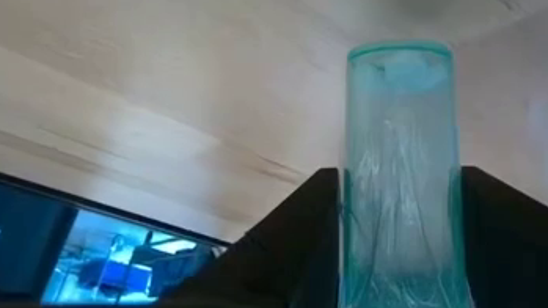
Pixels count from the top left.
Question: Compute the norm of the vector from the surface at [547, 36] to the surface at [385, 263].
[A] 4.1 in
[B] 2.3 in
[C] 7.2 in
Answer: B

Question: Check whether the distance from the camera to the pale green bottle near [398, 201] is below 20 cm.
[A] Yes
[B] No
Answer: A

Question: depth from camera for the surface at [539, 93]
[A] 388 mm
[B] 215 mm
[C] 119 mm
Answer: C

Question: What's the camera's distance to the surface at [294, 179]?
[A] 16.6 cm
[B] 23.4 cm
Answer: B

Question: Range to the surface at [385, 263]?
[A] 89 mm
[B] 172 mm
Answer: A

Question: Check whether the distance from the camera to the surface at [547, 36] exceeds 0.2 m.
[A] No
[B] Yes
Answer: A

